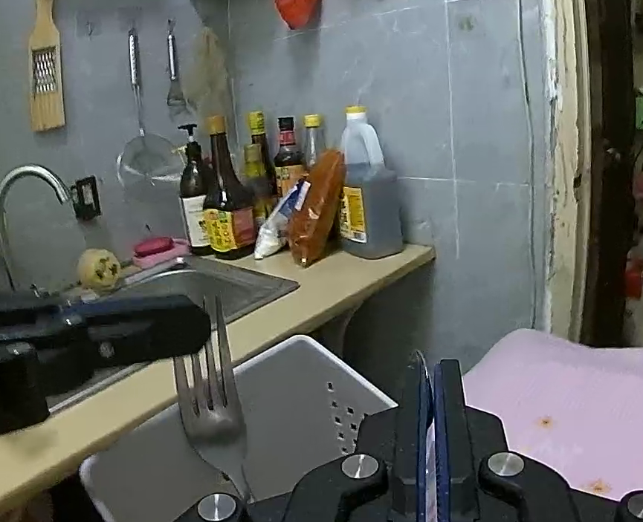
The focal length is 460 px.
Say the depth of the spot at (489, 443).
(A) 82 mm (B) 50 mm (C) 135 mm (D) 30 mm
A
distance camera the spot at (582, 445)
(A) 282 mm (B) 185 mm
A
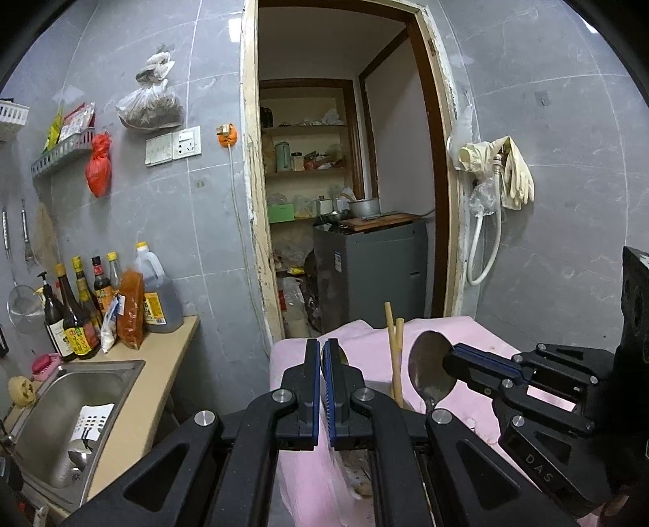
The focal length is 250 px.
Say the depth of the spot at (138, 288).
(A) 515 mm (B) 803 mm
A
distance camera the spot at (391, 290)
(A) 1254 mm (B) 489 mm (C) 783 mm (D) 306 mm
A
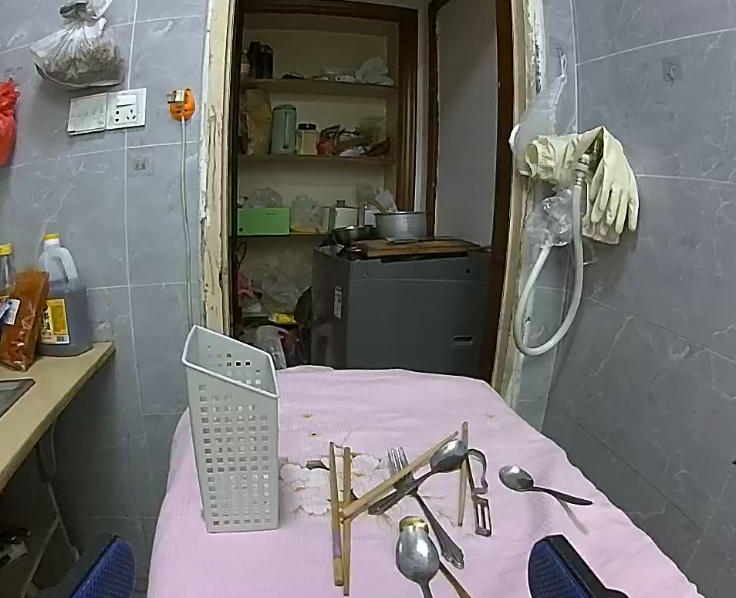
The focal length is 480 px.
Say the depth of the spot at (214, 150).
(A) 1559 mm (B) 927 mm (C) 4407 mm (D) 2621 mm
B
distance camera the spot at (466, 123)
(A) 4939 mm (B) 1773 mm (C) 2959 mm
B
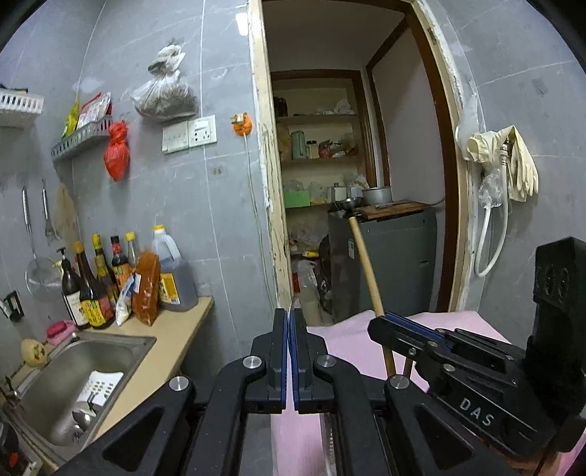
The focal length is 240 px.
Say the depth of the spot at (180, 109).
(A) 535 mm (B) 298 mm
A
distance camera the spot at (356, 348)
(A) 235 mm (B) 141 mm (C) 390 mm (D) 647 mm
C
